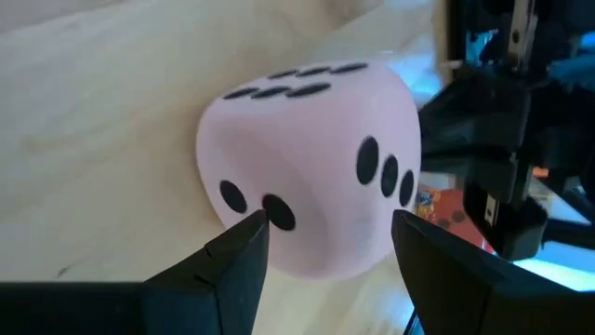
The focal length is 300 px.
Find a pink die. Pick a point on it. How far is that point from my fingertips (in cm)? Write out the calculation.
Where the fingertips would meet: at (328, 223), depth ≈ 11.0 cm
Pink die: at (309, 145), depth ≈ 9.6 cm
Forward = object depth - fingertip depth = 9.6 - 11.0 = -1.4 cm
Right of the fingertips ≈ -0.7 cm
Down from the fingertips ≈ -2.7 cm
Total distance = sqrt(forward^2 + right^2 + down^2) = sqrt((-1.4)^2 + (-0.7)^2 + (-2.7)^2) = 3.1 cm
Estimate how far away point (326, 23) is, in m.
0.213
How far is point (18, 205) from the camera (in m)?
0.095
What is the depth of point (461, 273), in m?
0.067
